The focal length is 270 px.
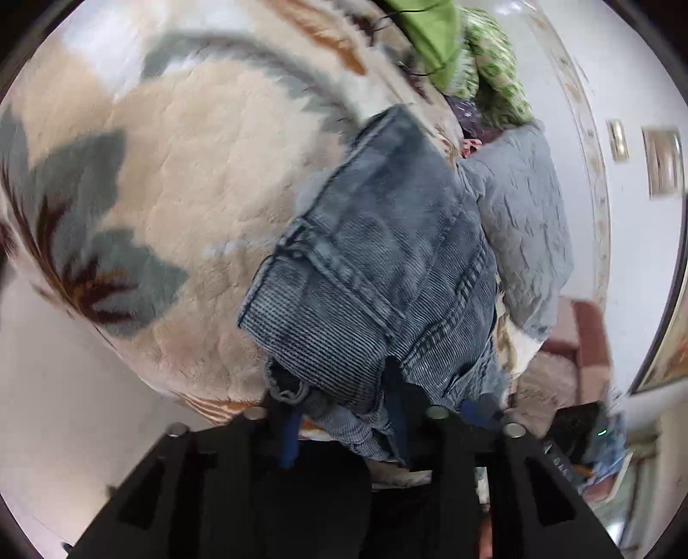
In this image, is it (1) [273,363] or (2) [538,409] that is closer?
(1) [273,363]

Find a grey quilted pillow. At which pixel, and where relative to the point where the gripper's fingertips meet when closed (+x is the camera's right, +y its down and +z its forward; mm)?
(525,224), offset (472, -220, 416)

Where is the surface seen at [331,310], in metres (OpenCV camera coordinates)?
(-0.004, 0.005, 0.102)

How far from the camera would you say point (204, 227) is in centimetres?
9.2

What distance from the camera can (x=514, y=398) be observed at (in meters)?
0.71

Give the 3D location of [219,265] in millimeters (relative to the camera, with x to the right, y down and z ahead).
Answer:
(-50, -12, 97)

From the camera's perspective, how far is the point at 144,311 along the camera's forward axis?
83 mm

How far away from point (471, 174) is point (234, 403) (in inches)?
24.56

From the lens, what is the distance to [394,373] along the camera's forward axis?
0.11m

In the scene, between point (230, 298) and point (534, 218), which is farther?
point (534, 218)

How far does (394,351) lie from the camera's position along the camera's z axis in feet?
0.41

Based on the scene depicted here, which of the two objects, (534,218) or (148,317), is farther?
(534,218)

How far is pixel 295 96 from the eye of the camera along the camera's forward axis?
119mm

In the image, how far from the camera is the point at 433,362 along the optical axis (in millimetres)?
145

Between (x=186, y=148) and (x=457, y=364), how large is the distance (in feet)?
0.63

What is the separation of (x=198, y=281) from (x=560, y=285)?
1.04 m

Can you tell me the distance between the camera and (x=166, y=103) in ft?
0.23

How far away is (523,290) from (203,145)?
814 mm
